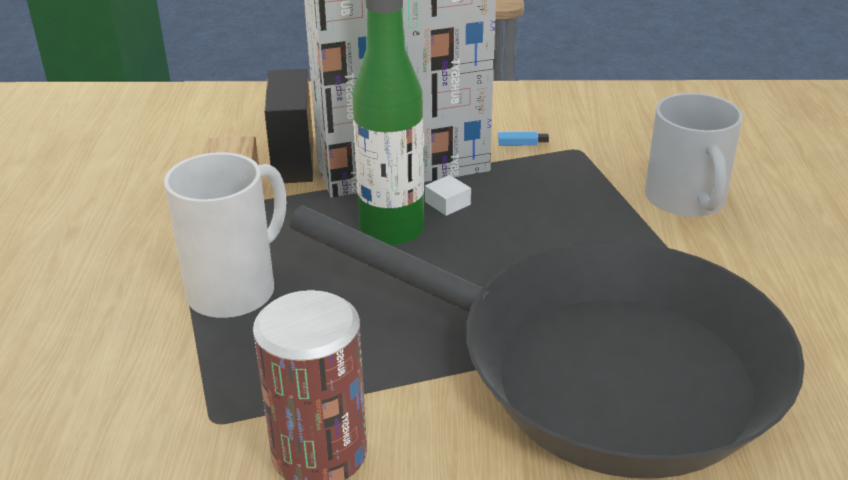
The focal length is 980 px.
Input: Can you tell how far the mug at (692, 153) is from the camera?
(a) 1.644 m
(b) 0.887 m
(c) 0.258 m
(d) 0.478 m
Output: b
Input: Can you tell how far point (299, 45) is from the camera?
(a) 1.818 m
(b) 3.228 m
Output: b
Input: Can you tell how far the bottle at (388, 131) is from the camera?
(a) 1.184 m
(b) 0.823 m
Output: b
Input: Can you tell how far the block at (447, 195) is from the camera?
(a) 0.923 m
(b) 0.582 m
Output: a
Input: Can you tell how far point (233, 157) is from the camera?
(a) 0.431 m
(b) 0.233 m
(c) 0.800 m
Output: c
